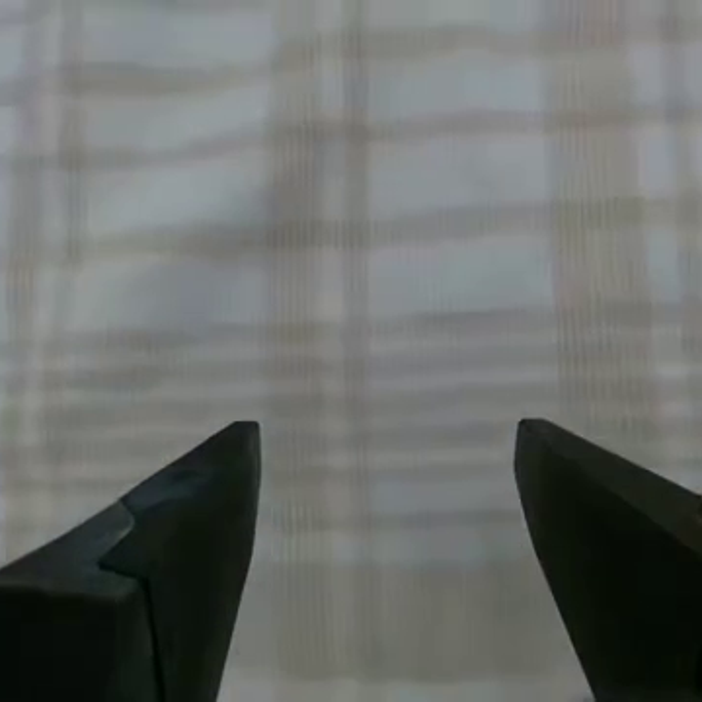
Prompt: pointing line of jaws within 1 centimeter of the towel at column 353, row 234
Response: no

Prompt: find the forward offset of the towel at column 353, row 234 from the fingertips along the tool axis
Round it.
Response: approximately 0.05 meters

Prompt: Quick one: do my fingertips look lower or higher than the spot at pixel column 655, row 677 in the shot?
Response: higher

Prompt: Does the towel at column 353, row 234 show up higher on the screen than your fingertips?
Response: yes

